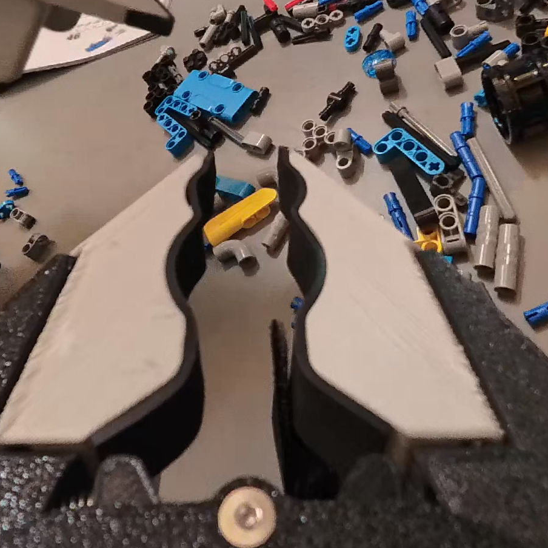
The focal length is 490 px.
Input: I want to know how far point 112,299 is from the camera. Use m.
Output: 0.084 m.
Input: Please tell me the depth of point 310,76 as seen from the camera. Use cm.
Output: 25.3 cm.
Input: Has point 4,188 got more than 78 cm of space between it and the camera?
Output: No.
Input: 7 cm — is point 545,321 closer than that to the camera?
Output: No.
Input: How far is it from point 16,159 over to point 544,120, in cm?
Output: 33.4 cm.
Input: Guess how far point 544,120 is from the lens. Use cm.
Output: 17.4 cm.
